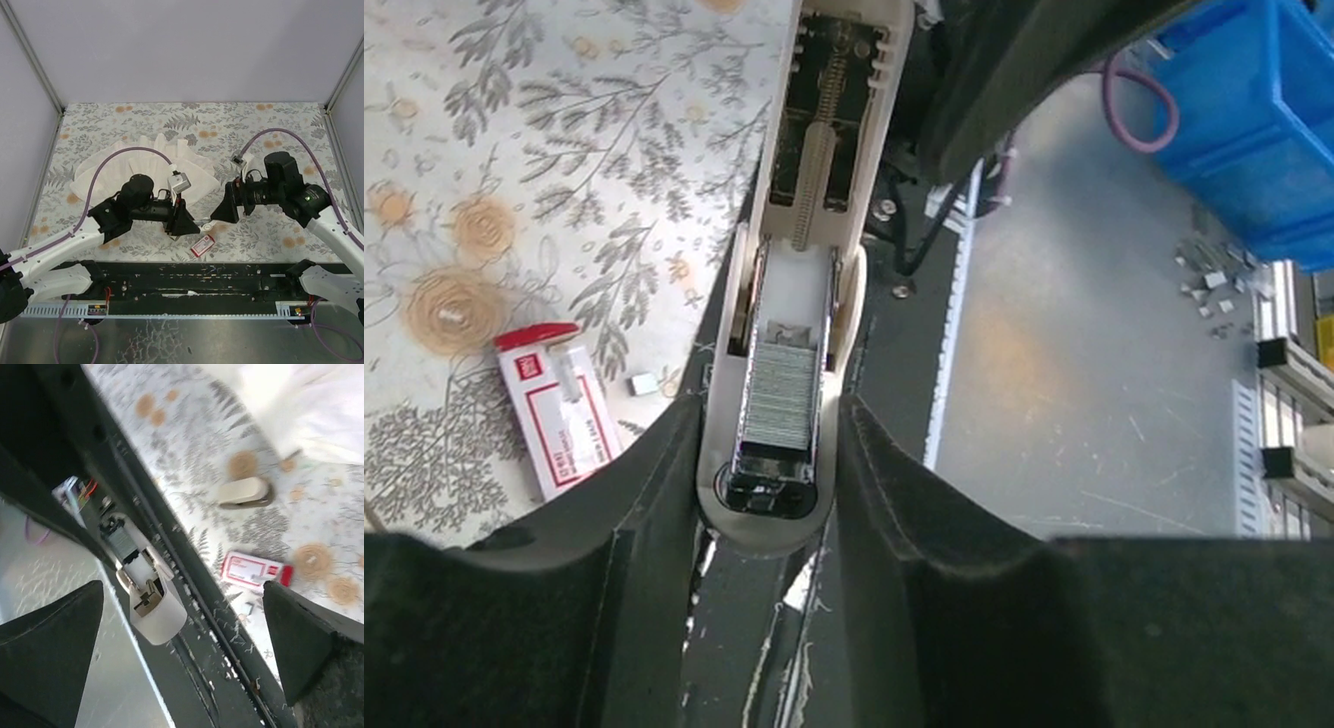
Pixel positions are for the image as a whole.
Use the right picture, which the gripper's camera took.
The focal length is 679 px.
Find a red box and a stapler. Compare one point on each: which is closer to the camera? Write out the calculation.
Red box: pixel (559, 414), depth ≈ 29.1 cm
Stapler: pixel (820, 118), depth ≈ 12.6 cm
Compare the depths: 12.6 < 29.1
Closer: stapler
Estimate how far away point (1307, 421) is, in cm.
67.6
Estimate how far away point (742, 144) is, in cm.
39.9
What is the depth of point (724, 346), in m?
0.135
